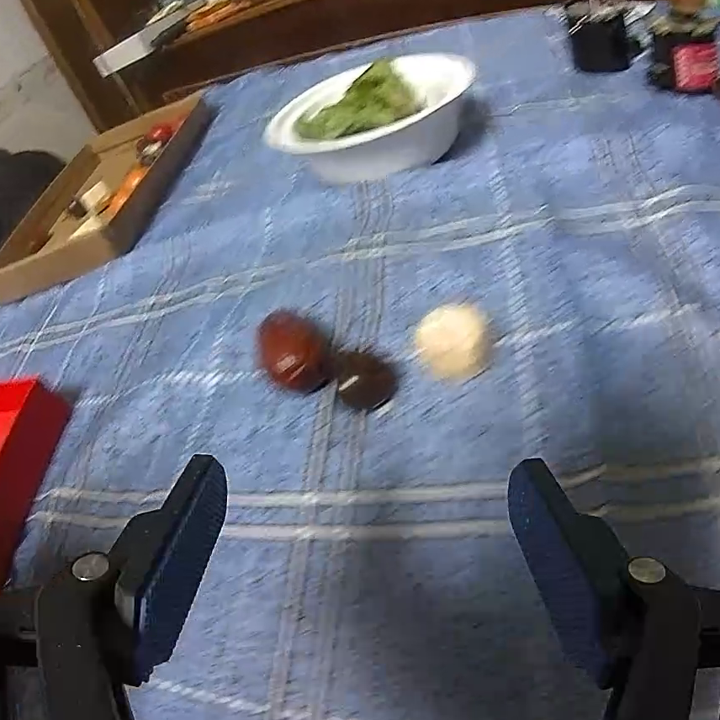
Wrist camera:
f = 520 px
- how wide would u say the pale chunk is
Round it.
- That'd be about 0.03 meters.
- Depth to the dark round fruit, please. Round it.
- About 0.21 meters.
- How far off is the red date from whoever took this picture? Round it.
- Roughly 0.23 meters from the viewpoint.
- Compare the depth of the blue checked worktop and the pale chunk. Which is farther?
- The pale chunk sits farther back.
